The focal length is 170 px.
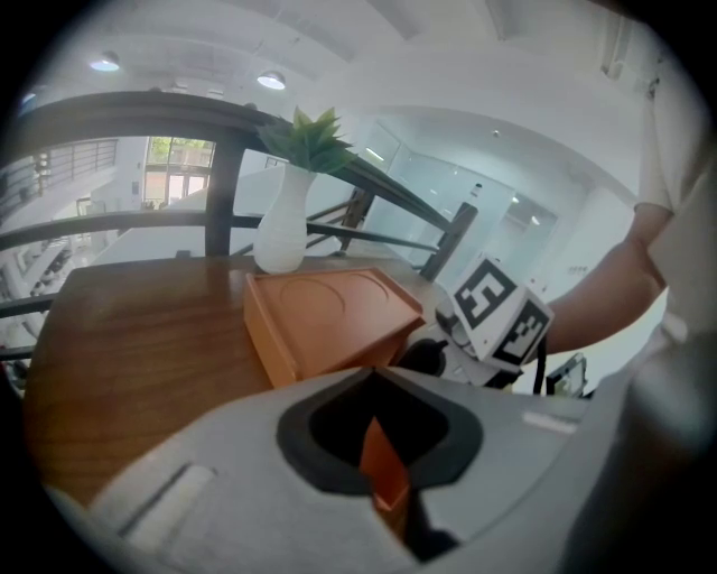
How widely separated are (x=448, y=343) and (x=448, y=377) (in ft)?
0.12

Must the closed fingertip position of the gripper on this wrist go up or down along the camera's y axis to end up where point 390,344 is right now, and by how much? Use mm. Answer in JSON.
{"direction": "down", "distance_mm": 48}

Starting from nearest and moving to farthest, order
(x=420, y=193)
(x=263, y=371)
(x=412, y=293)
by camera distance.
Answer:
(x=263, y=371) → (x=412, y=293) → (x=420, y=193)

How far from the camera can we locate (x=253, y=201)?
1.45 meters

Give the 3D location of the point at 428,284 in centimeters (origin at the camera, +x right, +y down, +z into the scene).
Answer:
(25.9, -0.7, 69.3)

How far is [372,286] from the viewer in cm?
31.2

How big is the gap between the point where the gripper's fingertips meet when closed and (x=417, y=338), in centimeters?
12.2

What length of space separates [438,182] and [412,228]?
1.19 m

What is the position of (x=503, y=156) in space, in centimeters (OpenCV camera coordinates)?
(262.4, -250.1, 223.8)

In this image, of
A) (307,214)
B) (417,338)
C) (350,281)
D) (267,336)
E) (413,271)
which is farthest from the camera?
(307,214)

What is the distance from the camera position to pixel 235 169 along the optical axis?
10.09 inches

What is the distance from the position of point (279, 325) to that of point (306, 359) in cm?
4.4

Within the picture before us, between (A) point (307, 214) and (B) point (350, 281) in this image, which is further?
(A) point (307, 214)

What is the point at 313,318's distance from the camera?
0.19 metres

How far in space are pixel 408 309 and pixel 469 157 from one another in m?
4.11

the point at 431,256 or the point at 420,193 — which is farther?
the point at 420,193

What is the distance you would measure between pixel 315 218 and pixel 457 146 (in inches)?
134.68

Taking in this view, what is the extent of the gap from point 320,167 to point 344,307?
232 mm

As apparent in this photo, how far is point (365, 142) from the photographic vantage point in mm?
2678

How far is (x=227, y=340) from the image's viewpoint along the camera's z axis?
17.5cm

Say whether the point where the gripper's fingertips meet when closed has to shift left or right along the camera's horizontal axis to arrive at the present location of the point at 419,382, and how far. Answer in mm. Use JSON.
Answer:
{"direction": "right", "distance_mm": 20}

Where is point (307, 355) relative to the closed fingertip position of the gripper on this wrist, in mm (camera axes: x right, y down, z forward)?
(-64, 13, 38)

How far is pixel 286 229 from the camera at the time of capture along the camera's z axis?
0.28 m

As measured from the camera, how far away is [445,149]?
292.6cm

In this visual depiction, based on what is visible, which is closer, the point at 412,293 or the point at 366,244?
the point at 412,293

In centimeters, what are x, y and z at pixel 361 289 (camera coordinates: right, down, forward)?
(-1.0, 0.7, 28.5)

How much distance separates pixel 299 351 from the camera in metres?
0.15
